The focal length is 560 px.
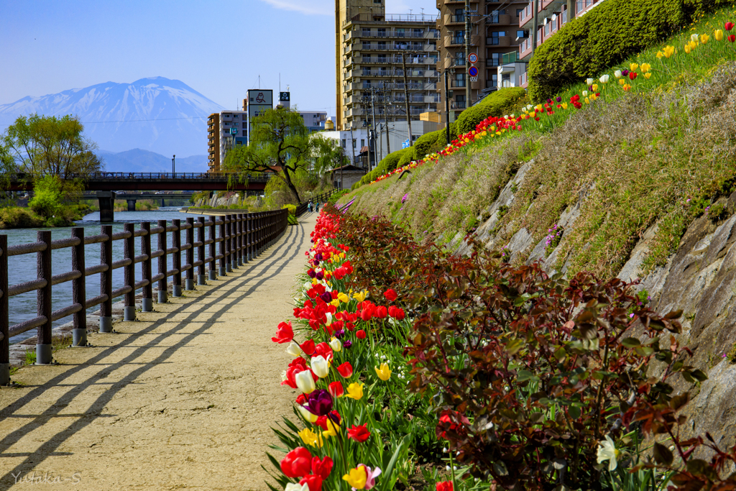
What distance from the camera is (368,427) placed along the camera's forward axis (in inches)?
112

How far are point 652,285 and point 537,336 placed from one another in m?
1.85

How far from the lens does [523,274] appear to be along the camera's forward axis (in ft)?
7.36

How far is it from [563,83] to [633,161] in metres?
7.98

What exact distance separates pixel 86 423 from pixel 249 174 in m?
62.9

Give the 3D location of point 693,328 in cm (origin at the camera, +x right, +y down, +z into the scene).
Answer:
(148, 37, 256)

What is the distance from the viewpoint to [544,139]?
7191 millimetres

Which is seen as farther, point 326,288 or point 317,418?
point 326,288

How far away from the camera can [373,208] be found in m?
18.4

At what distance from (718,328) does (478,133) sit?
9.51 metres

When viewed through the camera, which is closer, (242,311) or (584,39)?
(242,311)

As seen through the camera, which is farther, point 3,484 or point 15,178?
point 15,178

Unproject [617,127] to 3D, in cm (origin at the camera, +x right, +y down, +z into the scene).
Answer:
(248, -117, 561)

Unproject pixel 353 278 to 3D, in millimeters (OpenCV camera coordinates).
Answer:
(-145, 326, 5566)

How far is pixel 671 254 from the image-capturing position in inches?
133

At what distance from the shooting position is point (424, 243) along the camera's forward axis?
9484mm

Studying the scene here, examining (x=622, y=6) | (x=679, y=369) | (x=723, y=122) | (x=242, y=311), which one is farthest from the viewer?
(x=622, y=6)

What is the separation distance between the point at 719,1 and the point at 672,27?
0.79 meters

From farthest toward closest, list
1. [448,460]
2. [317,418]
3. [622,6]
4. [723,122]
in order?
[622,6], [723,122], [448,460], [317,418]

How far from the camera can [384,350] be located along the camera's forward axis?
4023mm

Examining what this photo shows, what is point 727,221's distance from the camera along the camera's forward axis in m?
2.97

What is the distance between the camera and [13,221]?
4691 cm

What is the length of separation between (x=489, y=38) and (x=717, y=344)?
8242 centimetres
